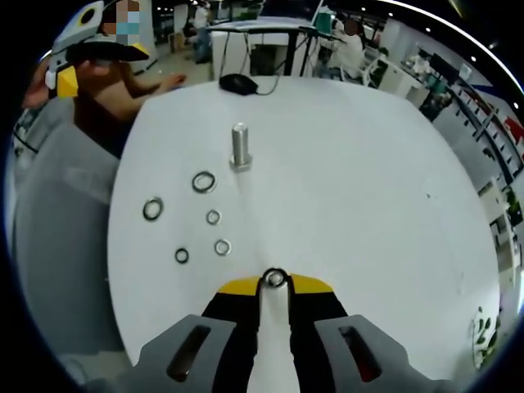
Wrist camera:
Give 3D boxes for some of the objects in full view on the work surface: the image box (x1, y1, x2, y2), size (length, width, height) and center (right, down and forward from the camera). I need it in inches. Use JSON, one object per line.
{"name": "silver metal bolt", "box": [231, 123, 252, 172], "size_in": [1.0, 0.7, 2.6], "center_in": [-1.1, -2.4, 8.6]}

